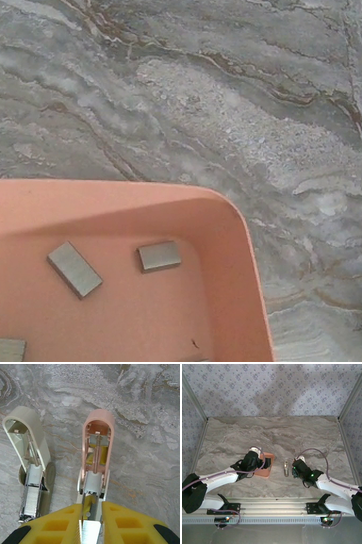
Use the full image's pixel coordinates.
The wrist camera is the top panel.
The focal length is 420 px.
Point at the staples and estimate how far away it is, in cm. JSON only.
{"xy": [75, 268], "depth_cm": 19.3}
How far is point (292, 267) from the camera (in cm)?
23.3
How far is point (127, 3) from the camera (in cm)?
28.9
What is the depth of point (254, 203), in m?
0.24
